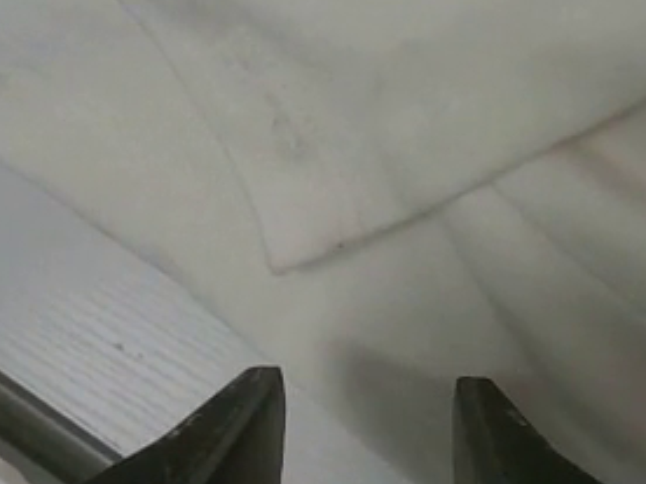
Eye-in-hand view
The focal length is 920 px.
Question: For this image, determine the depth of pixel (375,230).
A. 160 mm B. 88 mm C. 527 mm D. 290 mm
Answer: A. 160 mm

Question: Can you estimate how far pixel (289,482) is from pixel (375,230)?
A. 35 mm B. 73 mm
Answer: B. 73 mm

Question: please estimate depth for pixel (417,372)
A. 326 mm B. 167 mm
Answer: B. 167 mm

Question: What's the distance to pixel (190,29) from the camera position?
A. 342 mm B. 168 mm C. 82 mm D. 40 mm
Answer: B. 168 mm

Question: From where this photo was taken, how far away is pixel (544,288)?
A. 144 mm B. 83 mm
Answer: A. 144 mm

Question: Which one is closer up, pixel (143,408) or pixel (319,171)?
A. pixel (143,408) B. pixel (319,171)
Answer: B. pixel (319,171)

